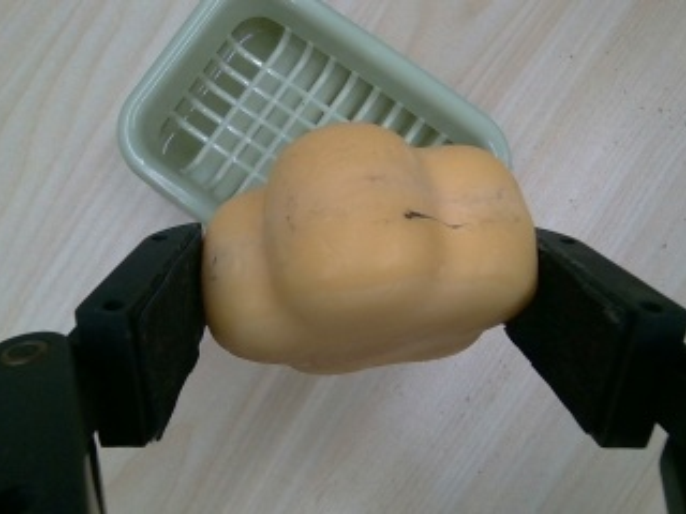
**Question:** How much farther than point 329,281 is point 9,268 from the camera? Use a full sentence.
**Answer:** The extra depth of point 9,268 over point 329,281 is 114mm.

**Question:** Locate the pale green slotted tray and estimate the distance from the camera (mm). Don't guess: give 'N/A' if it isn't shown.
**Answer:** 194,80, 162mm

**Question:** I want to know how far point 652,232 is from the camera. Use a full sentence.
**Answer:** The depth of point 652,232 is 195mm.

